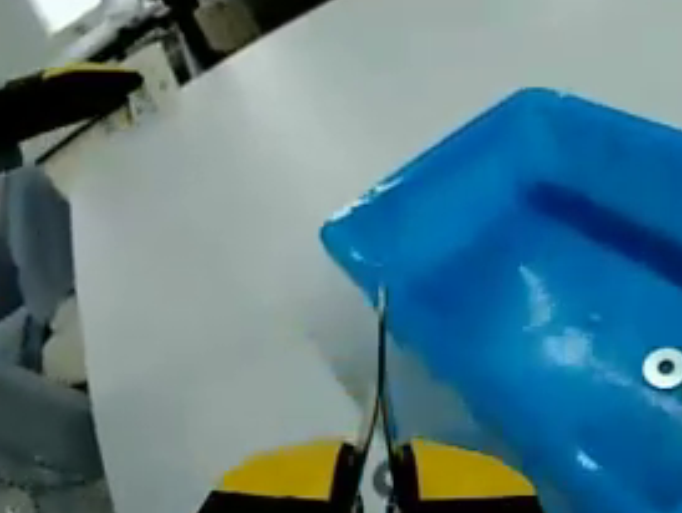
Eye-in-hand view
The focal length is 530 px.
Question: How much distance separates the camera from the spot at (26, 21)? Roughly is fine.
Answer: 330 centimetres

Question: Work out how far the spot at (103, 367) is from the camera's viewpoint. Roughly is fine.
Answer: 29 centimetres

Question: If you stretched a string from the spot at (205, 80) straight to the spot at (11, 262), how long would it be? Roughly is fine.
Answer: 58 centimetres

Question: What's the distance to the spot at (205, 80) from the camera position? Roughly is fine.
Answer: 66 centimetres

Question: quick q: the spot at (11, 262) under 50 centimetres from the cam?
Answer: no

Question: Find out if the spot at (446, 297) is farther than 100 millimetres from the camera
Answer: yes

